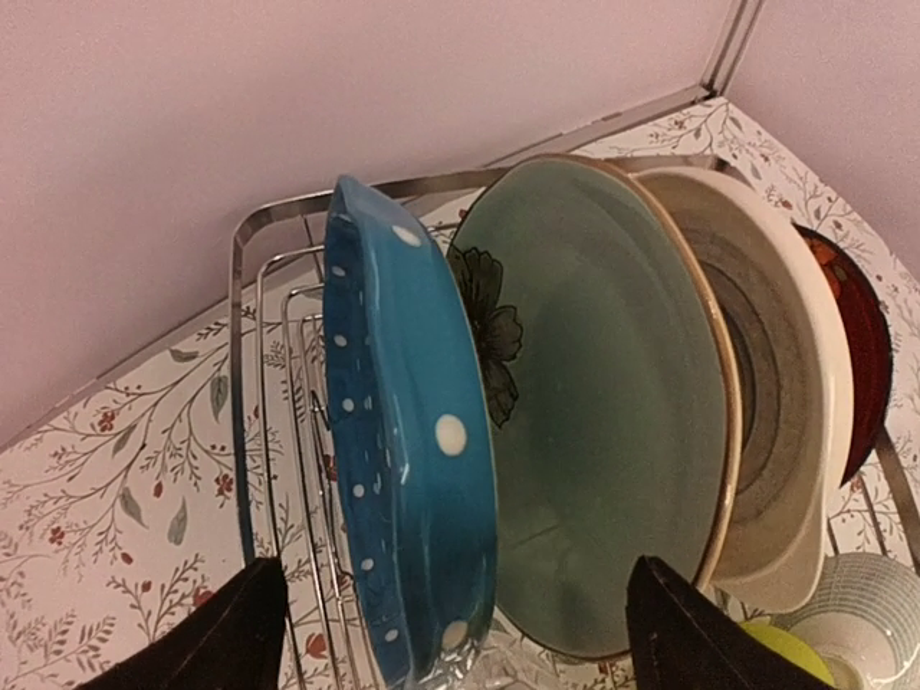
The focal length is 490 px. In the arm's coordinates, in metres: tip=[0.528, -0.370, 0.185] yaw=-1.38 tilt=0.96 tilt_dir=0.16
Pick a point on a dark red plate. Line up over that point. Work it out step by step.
Dark red plate: pixel (857, 301)
Where the gripper would land: (456, 586)
Offset right in the picture ~ 0.191 m
Offset up in the picture ~ 0.103 m
Picture right, in the arm's axes = (cos(yaw), sin(yaw)) = (cos(-1.38), sin(-1.38)) = (0.190, -0.982)
Picture up, in the arm's axes = (-sin(yaw), cos(yaw)) = (0.982, 0.190)
Move = offset right * picture right + offset up * picture up = 0.191 * (0.190, -0.982) + 0.103 * (0.982, 0.190) = (0.137, -0.168) m
New position = tip + move = (0.528, -0.370) + (0.137, -0.168) = (0.665, -0.538) m
Length of the move = sqrt(0.137**2 + (-0.168)**2) = 0.217 m
Lined up to begin with (within 0.02 m)? 0.217 >= 0.02, so no
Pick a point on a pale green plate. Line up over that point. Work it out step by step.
Pale green plate: pixel (605, 351)
Where the gripper would land: (456, 586)
Offset right in the picture ~ 0.052 m
Offset up in the picture ~ 0.074 m
Picture right, in the arm's axes = (cos(yaw), sin(yaw)) = (cos(-1.38), sin(-1.38)) = (0.190, -0.982)
Picture up, in the arm's axes = (-sin(yaw), cos(yaw)) = (0.982, 0.190)
Move = offset right * picture right + offset up * picture up = 0.052 * (0.190, -0.982) + 0.074 * (0.982, 0.190) = (0.083, -0.037) m
New position = tip + move = (0.528, -0.370) + (0.083, -0.037) = (0.611, -0.407) m
Length of the move = sqrt(0.083**2 + (-0.037)**2) = 0.091 m
Lined up to begin with (within 0.02 m)? 0.091 >= 0.02, so no
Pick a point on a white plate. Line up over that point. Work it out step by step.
White plate: pixel (762, 269)
Where the gripper would land: (456, 586)
Offset right in the picture ~ 0.106 m
Offset up in the picture ~ 0.092 m
Picture right, in the arm's axes = (cos(yaw), sin(yaw)) = (cos(-1.38), sin(-1.38)) = (0.190, -0.982)
Picture up, in the arm's axes = (-sin(yaw), cos(yaw)) = (0.982, 0.190)
Move = offset right * picture right + offset up * picture up = 0.106 * (0.190, -0.982) + 0.092 * (0.982, 0.190) = (0.110, -0.087) m
New position = tip + move = (0.528, -0.370) + (0.110, -0.087) = (0.638, -0.457) m
Length of the move = sqrt(0.110**2 + (-0.087)**2) = 0.140 m
Lined up to begin with (within 0.02 m)? 0.140 >= 0.02, so no
